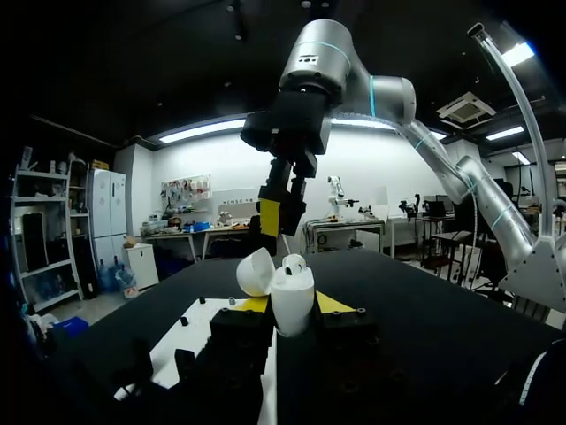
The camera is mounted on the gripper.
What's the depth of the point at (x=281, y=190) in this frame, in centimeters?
18.7 cm
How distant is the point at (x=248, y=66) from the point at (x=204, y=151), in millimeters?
1757 mm
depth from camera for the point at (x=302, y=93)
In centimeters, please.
19.3 cm
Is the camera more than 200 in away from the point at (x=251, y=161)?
no
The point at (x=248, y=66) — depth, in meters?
2.104 m
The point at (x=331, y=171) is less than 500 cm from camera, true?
yes
